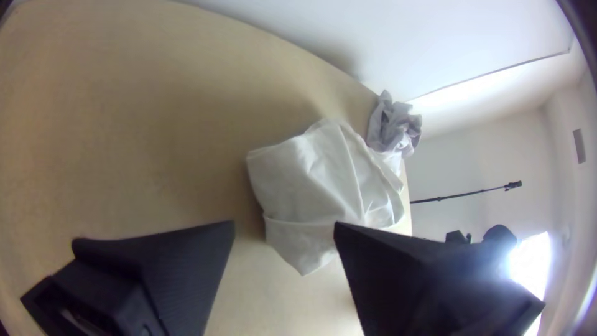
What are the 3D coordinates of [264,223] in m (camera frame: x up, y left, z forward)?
(-0.075, 0.028, 0.306)

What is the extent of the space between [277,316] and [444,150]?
196.4 cm

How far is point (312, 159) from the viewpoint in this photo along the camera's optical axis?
28.0 centimetres

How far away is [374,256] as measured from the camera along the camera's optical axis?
0.223 ft

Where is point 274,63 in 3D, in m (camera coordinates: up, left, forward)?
(0.215, 0.018, 0.385)

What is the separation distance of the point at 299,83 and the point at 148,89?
0.962 feet

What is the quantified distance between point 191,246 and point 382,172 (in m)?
0.36

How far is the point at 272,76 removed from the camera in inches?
14.69

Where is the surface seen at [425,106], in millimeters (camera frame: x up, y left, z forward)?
(388, -836, 1020)

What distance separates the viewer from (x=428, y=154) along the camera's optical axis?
1.66 m

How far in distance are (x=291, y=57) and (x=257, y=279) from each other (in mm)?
432

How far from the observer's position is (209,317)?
0.22 meters

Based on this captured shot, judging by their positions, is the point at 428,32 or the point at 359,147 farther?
the point at 428,32

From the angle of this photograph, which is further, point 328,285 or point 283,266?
point 328,285

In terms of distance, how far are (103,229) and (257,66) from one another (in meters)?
0.35

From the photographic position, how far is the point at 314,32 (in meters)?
0.53

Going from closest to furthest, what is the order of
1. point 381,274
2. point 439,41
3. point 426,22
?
point 381,274 < point 426,22 < point 439,41

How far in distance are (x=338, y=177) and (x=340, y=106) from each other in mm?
266

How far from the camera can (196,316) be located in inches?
2.57

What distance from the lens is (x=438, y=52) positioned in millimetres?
559

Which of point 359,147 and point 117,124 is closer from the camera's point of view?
point 117,124

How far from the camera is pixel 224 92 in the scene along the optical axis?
0.30 metres

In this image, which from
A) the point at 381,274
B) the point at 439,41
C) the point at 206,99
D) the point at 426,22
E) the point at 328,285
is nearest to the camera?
the point at 381,274
